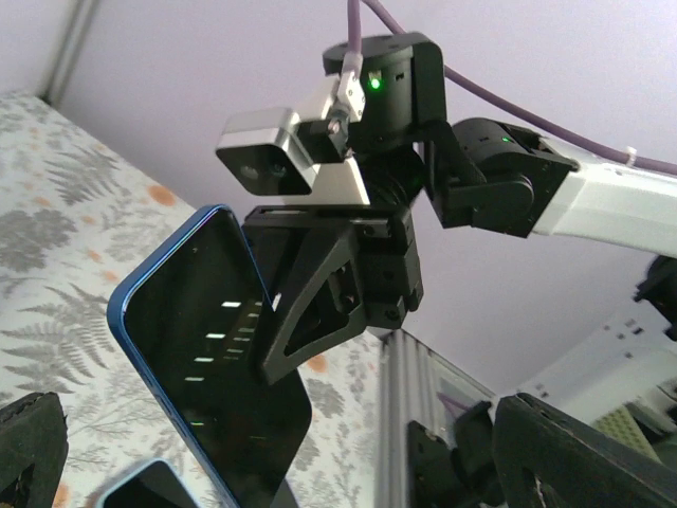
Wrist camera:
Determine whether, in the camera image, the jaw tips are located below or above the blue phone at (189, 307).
Below.
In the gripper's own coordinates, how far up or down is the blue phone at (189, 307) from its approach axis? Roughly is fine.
Down: 2 cm.
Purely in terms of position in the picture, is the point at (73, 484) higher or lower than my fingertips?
Lower.
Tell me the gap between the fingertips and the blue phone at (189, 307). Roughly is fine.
About 9 cm.
